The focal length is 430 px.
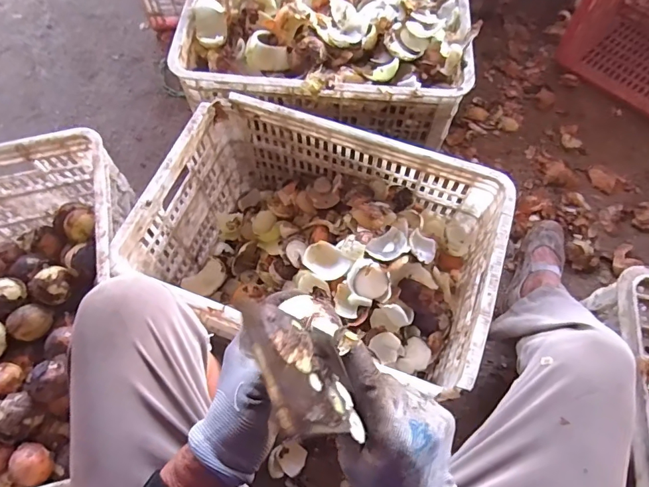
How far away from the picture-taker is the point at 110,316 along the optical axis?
410mm

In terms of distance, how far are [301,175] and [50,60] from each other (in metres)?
0.875

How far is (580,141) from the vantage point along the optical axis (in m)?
1.060

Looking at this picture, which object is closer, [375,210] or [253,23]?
[375,210]

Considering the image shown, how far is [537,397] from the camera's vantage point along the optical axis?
437mm

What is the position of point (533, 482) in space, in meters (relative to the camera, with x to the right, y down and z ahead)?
(0.190, 0.217, 0.395)

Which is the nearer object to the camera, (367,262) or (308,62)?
(367,262)

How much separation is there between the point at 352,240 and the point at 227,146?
32.9 centimetres

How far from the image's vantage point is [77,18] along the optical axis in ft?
4.277

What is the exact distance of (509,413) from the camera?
44.4cm

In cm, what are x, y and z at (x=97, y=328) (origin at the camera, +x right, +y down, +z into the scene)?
(-21.1, 7.9, 40.4)

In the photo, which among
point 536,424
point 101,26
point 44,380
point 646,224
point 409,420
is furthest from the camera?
point 101,26

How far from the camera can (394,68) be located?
0.776 m

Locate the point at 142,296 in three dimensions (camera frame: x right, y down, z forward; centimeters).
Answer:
(-18.0, 5.2, 43.0)

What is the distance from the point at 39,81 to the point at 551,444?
1.388 metres

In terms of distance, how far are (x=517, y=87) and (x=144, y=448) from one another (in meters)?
1.166

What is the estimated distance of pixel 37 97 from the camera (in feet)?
3.725

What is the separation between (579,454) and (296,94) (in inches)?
25.68

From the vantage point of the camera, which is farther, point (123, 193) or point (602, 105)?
point (602, 105)

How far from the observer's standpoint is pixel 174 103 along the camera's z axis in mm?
1112

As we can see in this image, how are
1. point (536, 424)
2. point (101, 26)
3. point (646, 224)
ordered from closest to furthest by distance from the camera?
point (536, 424)
point (646, 224)
point (101, 26)

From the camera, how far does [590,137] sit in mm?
1062

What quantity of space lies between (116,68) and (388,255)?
0.958 metres
